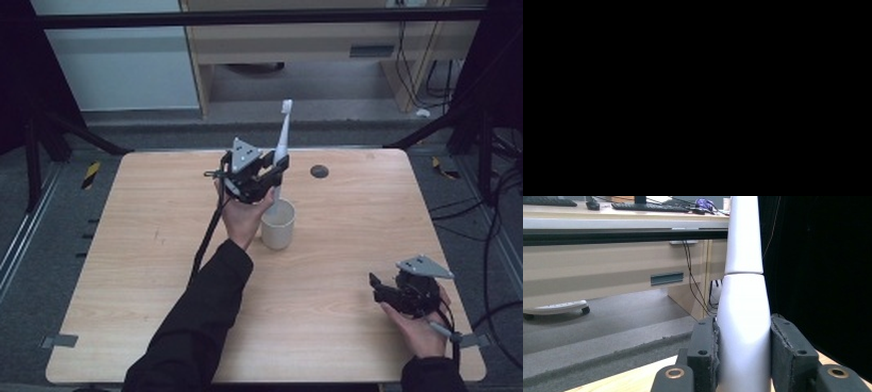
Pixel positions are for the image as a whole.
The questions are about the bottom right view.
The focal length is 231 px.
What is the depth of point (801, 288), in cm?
98.1
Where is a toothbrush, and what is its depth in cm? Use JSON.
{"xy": [744, 356], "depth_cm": 9.3}
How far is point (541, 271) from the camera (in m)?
1.019
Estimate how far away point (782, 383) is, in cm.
8.5
